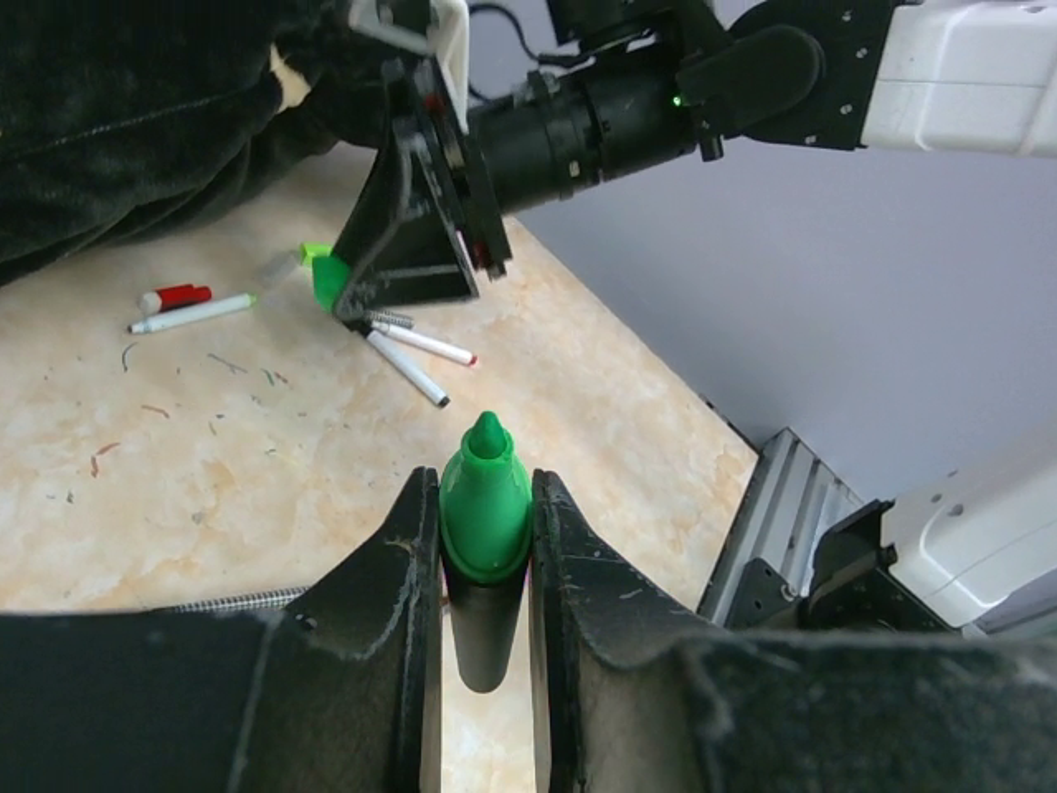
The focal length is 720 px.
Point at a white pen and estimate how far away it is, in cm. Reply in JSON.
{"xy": [379, 339], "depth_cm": 49.1}
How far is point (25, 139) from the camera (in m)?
0.278
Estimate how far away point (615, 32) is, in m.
0.324
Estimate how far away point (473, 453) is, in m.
0.114
